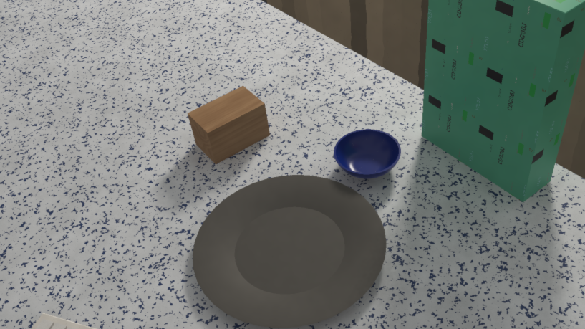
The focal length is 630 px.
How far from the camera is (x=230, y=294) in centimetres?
77.1

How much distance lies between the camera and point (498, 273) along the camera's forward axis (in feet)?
2.514

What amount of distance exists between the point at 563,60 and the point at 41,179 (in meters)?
0.760

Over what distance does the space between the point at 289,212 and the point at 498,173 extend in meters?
0.292

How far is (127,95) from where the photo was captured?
1.117 m

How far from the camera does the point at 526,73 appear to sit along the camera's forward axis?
28.69 inches

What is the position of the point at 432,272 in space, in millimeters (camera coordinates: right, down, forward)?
(175, 134, 778)

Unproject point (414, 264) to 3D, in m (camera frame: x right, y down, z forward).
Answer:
(0.154, 0.127, 0.788)

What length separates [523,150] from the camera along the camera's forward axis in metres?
0.794

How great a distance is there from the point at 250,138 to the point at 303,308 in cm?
32.4

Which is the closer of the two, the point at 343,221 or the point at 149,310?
the point at 149,310

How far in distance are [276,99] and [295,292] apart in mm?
398

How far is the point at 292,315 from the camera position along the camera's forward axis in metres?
0.738

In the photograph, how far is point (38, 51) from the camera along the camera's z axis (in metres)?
1.256

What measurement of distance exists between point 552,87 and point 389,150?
26.9 cm

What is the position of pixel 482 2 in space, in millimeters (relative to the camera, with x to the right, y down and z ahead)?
(222, -189, 732)

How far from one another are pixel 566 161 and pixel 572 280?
2.133ft

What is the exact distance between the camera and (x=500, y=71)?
2.498ft

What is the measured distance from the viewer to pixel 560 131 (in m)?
0.797
